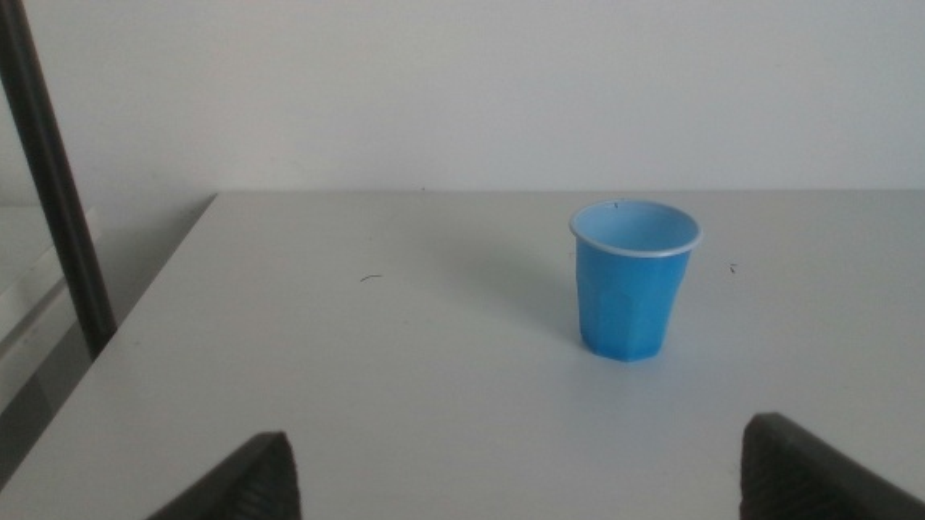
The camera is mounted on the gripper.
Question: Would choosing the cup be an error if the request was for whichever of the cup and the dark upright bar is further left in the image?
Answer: yes

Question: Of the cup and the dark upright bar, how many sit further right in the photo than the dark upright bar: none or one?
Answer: one

